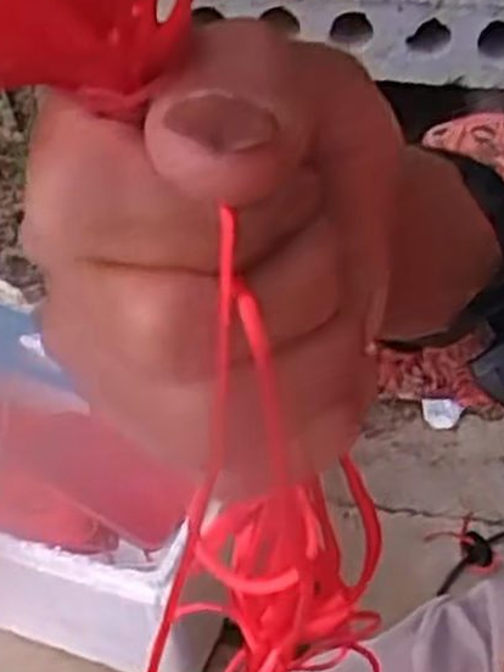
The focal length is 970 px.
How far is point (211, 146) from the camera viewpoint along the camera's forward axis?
13.9 cm

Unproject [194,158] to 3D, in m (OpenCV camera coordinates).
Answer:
(-0.008, -0.025, 0.139)

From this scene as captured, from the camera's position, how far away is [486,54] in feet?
2.643

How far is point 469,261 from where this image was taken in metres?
0.288

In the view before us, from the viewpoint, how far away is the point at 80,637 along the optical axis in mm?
829

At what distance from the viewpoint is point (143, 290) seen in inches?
5.91

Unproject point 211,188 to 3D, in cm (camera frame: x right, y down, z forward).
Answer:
(-0.6, -2.1, 14.0)

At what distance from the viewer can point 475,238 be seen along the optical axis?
28.9cm

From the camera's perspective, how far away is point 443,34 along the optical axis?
801 millimetres

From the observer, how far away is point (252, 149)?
140 mm

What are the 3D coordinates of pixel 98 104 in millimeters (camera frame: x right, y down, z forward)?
(-24, -36, 152)

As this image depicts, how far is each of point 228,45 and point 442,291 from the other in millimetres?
154

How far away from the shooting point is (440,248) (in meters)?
0.284
